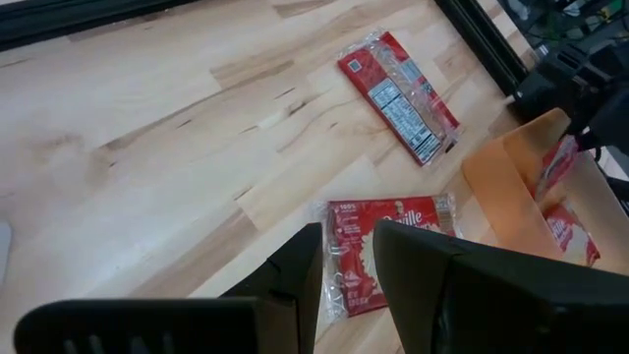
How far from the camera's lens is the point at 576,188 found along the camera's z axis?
0.470 meters

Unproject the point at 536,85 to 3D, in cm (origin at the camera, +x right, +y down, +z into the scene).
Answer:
(35.1, -15.4, 50.4)

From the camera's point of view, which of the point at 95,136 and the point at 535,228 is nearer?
the point at 95,136

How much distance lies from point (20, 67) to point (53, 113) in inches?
1.68

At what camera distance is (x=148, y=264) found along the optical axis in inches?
9.22

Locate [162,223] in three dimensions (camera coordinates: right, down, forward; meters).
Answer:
(-0.121, 0.033, 0.247)

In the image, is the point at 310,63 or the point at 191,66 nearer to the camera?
the point at 191,66

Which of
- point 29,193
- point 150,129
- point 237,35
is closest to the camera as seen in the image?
point 29,193

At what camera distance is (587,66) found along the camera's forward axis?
34.9 cm

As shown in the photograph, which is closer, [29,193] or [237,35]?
[29,193]

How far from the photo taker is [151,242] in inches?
9.44

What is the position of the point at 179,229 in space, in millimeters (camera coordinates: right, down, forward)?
(-109, 38, 251)

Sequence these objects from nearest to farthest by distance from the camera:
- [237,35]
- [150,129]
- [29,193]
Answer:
[29,193] → [150,129] → [237,35]

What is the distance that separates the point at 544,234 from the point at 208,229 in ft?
1.224

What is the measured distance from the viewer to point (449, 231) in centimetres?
37.9

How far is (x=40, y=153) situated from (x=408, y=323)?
27.2 centimetres

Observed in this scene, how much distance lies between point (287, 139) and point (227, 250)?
0.408 feet

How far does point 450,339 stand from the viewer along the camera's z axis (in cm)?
5.5

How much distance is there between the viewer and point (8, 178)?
0.213 m

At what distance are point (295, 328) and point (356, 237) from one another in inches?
9.76

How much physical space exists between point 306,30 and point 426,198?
0.803 ft

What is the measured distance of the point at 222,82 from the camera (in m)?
0.310

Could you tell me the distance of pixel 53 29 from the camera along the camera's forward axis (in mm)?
254
